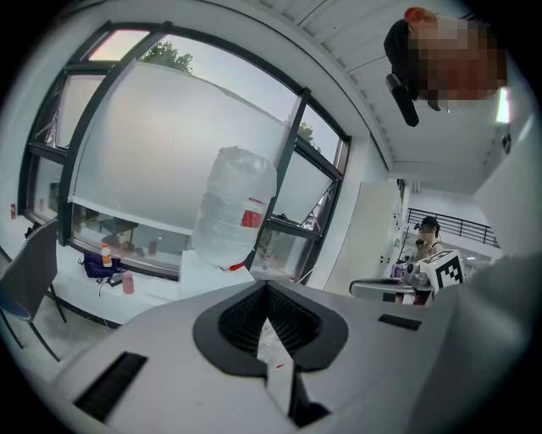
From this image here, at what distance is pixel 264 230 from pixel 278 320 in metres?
1.171

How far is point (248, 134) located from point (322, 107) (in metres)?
1.141

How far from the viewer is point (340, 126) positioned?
1.482 metres

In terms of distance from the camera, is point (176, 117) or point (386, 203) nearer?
point (176, 117)

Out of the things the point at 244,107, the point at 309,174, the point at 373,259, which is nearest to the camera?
the point at 244,107

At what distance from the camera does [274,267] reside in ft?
4.820

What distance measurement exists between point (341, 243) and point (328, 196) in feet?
2.178

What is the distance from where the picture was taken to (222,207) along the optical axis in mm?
391

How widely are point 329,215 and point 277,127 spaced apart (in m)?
1.203

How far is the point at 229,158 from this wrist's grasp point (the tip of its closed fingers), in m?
0.406

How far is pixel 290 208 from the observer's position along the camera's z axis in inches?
54.60

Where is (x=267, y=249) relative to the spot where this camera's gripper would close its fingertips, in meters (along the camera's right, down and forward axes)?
(-0.040, 0.280, 1.230)

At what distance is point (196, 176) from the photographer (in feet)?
2.750

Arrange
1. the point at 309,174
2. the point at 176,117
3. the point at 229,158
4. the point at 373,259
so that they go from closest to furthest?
1. the point at 229,158
2. the point at 176,117
3. the point at 373,259
4. the point at 309,174

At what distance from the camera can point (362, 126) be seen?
132.8 centimetres

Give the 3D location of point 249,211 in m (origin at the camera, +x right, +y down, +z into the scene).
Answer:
(-0.068, -0.023, 0.419)

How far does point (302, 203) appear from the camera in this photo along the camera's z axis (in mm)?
1460

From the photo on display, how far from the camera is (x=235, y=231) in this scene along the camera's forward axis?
0.414 meters

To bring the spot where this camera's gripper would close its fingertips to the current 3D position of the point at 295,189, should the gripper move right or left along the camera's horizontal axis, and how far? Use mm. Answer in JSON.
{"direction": "right", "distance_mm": 272}

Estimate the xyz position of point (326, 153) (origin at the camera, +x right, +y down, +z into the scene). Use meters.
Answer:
(0.742, -0.863, 1.509)

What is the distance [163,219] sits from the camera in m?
0.782

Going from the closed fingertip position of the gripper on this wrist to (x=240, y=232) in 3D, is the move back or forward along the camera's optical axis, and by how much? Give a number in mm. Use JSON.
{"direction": "forward", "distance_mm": 314}

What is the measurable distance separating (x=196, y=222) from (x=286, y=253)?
125.8 cm

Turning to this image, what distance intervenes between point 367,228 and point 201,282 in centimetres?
150.6

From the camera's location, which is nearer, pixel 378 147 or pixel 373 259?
pixel 373 259

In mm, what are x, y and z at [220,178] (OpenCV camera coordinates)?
(-160, -129, 391)

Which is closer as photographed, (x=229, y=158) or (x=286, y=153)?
(x=229, y=158)
